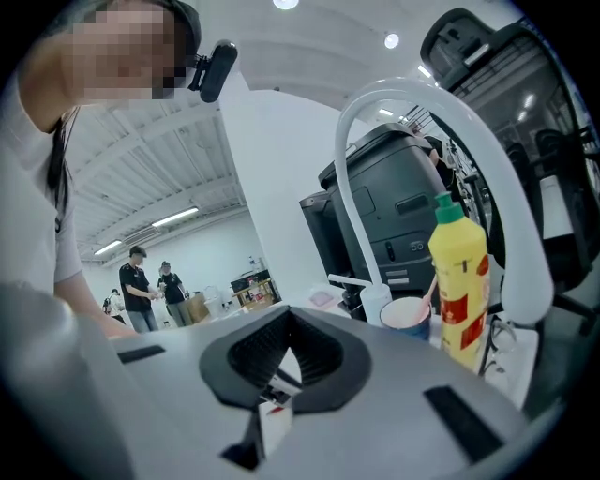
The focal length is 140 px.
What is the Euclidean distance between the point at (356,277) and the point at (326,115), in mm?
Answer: Roughly 2633 millimeters.
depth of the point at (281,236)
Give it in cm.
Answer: The camera is 66.1 centimeters from the point at (281,236).
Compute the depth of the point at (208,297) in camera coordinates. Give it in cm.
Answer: It's about 315.3 centimeters away.
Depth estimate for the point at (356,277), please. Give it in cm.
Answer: It's 75.4 centimeters away.
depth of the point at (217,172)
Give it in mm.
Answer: 2349 millimeters.
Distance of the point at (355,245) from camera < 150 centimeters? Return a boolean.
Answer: true
